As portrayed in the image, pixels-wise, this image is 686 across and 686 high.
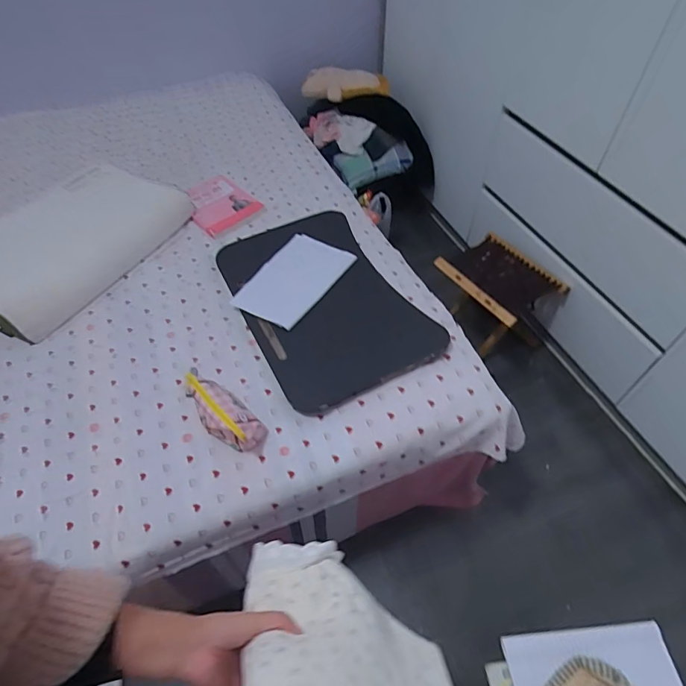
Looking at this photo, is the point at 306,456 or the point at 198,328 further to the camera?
the point at 198,328

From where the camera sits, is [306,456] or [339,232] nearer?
[306,456]

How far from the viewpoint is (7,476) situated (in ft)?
2.843

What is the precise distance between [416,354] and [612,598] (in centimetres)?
85.4

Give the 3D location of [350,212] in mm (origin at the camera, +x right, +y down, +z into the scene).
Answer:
(22, -401, 1389)

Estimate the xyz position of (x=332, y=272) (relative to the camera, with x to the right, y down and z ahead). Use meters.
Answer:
(-0.026, -0.183, 1.174)

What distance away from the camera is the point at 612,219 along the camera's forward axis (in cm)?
145.4

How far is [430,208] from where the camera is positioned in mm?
2218

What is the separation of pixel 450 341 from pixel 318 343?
308 mm

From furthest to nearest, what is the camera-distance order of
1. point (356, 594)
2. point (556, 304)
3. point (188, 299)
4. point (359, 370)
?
1. point (556, 304)
2. point (188, 299)
3. point (359, 370)
4. point (356, 594)

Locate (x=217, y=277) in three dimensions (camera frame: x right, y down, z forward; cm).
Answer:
(-33.2, -17.2, 119.7)

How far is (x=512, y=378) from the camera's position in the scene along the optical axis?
1.668m

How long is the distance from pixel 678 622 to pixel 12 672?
144.3cm

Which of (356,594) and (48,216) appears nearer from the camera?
(356,594)

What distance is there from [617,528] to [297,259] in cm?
114.6

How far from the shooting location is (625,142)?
118.7 cm

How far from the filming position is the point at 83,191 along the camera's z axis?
4.157 ft

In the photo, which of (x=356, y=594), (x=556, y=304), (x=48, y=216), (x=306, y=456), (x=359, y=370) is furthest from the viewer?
(x=556, y=304)

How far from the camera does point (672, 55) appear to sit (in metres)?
1.018

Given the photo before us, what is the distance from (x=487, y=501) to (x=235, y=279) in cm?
101.9

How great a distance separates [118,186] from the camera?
49.72 inches

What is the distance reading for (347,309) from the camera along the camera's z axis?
1120mm

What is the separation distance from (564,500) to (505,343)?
593 mm
